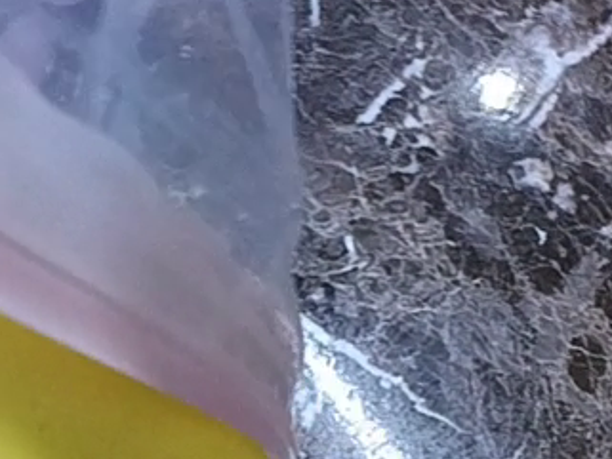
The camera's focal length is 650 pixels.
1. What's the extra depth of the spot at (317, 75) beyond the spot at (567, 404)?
7.6cm
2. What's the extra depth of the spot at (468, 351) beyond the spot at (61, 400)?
17.6cm
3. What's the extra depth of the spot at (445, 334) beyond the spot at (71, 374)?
18.0cm
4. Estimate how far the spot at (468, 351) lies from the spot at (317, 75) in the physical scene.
13.7cm
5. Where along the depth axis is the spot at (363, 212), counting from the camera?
27.2cm
